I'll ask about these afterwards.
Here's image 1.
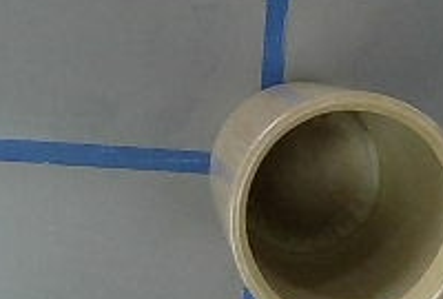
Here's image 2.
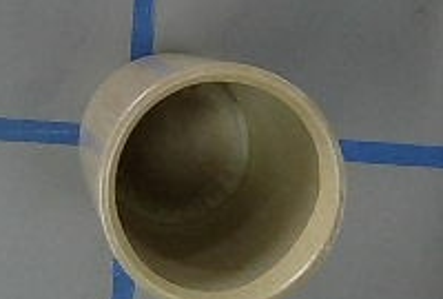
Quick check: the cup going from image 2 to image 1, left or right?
right
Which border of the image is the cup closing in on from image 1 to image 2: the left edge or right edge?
left edge
